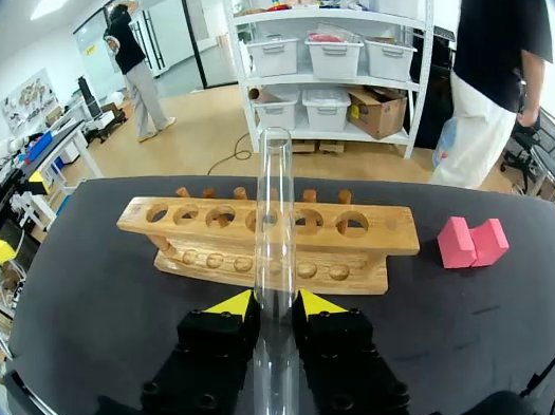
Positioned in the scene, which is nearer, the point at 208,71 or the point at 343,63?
the point at 343,63

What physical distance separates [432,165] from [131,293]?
5.917 feet

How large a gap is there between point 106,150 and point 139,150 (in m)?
0.864

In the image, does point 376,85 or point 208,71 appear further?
point 208,71

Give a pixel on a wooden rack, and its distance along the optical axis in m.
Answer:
(385,241), 0.125 m

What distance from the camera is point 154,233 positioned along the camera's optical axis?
6.31 inches

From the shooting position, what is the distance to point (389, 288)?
183mm

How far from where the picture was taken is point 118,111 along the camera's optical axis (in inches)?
104.40

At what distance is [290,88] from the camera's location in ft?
4.878

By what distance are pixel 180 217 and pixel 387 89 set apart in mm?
1615

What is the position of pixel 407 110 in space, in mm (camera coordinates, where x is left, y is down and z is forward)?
(-934, -711, 1308)

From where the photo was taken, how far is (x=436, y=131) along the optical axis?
4.393 feet

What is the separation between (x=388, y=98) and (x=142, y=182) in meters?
1.448

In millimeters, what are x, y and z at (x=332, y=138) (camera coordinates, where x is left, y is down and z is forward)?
(-372, -470, 1443)

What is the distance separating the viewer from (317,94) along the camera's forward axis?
1.347 m

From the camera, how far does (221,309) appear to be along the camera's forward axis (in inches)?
3.40

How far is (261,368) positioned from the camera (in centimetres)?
8.7

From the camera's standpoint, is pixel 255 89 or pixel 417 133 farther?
pixel 417 133

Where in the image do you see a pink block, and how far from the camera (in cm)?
(467, 241), 16.2 cm

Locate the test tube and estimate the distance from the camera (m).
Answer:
(275,271), 0.101 m
